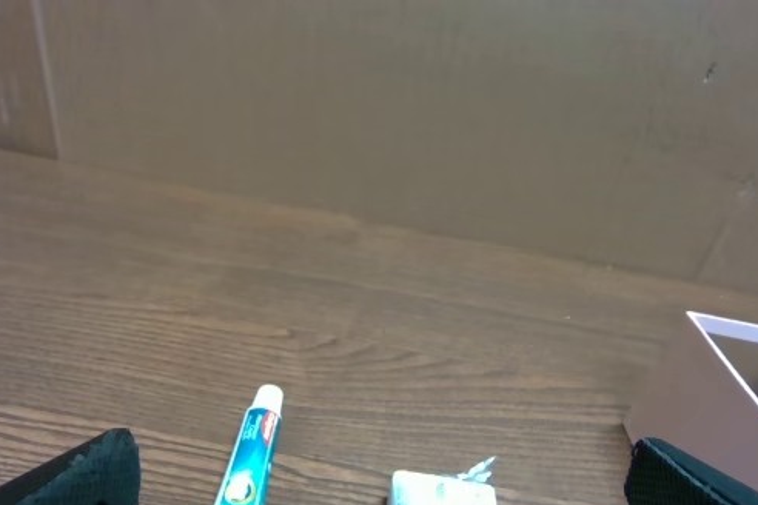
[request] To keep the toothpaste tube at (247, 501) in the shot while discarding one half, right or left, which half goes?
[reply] right
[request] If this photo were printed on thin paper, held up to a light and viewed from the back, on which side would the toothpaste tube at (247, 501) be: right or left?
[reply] right
